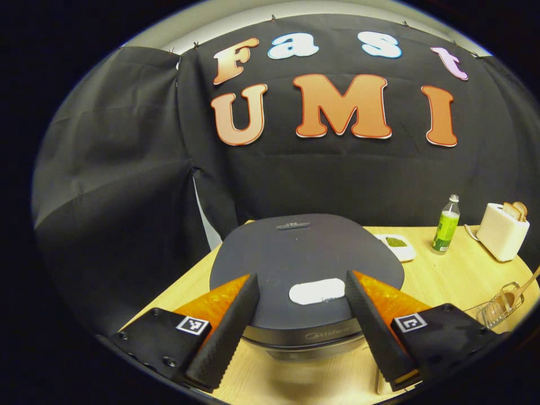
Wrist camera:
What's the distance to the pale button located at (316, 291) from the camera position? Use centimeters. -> The camera is 14.4 cm from the pale button located at (316, 291).
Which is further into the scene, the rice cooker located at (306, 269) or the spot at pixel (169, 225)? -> The spot at pixel (169, 225) sits farther back.
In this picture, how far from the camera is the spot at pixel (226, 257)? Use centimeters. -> Roughly 22.4 cm from the viewpoint.
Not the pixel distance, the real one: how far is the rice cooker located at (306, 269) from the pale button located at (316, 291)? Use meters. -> Estimated: 0.037 m.
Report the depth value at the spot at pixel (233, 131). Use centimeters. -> Depth: 79.1 cm.
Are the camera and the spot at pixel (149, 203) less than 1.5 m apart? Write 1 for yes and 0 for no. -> 1
